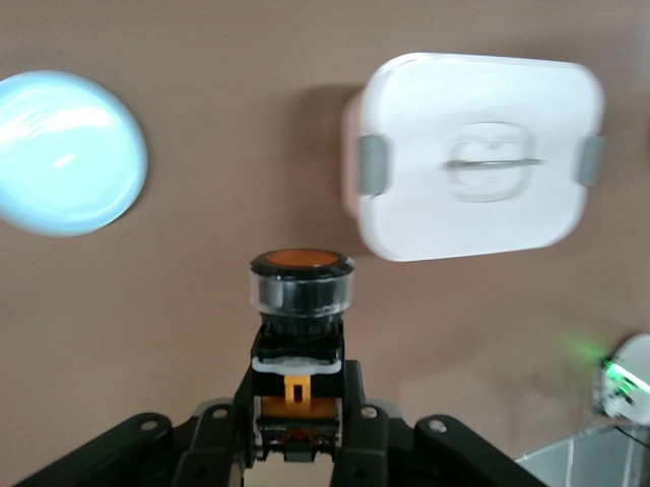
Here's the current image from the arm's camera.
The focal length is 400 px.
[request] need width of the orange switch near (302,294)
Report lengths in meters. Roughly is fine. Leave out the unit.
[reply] 0.03
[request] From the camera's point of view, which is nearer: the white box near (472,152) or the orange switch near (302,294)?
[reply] orange switch
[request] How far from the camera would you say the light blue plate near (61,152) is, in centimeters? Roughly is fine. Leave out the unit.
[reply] 48
